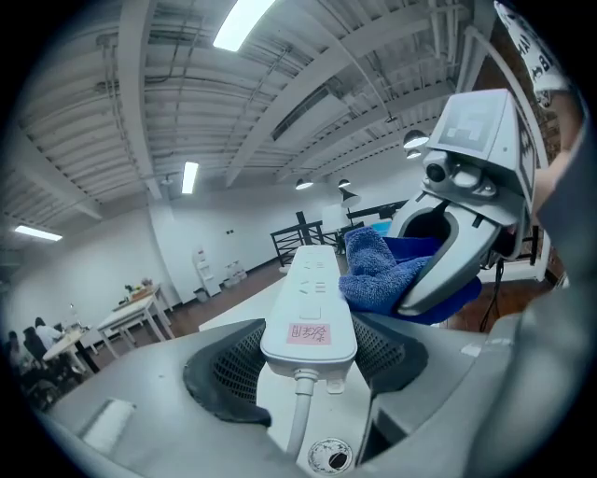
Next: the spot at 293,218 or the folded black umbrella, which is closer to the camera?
Not in this picture.

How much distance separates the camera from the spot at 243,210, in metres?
About 3.97 m.

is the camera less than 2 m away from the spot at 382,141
No.

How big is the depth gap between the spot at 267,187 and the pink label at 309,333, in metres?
About 4.43 m.

